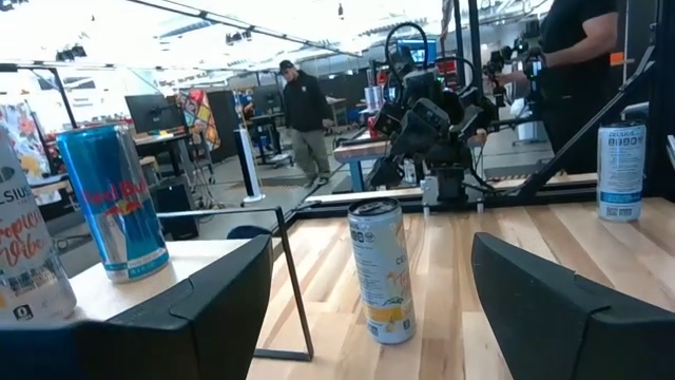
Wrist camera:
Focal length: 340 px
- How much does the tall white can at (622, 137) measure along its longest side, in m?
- My estimate is 0.162 m.
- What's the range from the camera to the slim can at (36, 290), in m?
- Roughly 0.236 m.
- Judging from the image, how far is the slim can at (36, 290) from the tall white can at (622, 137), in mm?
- Looks like 723 mm.
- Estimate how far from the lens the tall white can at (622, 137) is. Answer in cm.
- Somewhere near 52.0 cm.
